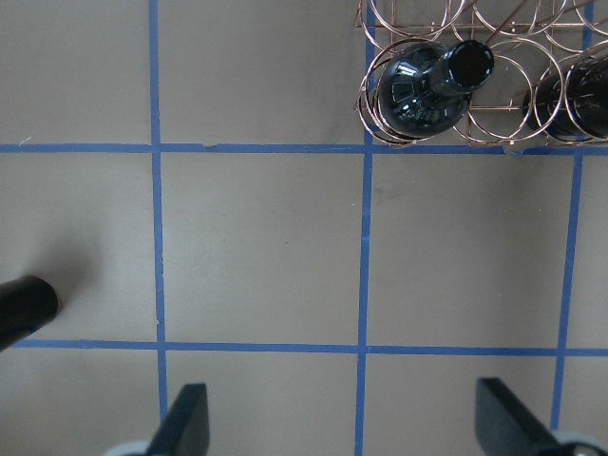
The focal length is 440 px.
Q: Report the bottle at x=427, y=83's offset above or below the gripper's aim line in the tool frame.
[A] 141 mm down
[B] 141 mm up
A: B
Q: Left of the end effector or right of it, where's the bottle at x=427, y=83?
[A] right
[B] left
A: A
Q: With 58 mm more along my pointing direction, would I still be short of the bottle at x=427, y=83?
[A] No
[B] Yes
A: B
